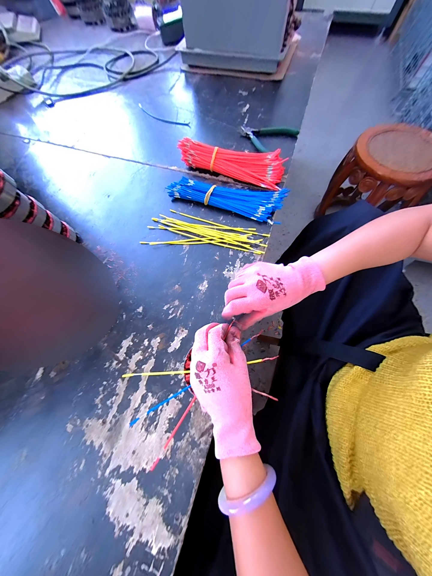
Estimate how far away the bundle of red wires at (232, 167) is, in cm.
43.5
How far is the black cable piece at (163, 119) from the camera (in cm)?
54.7
